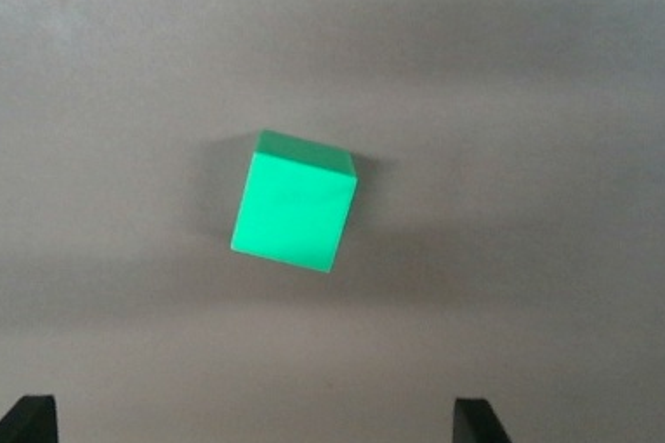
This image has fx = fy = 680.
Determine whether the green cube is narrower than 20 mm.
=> no
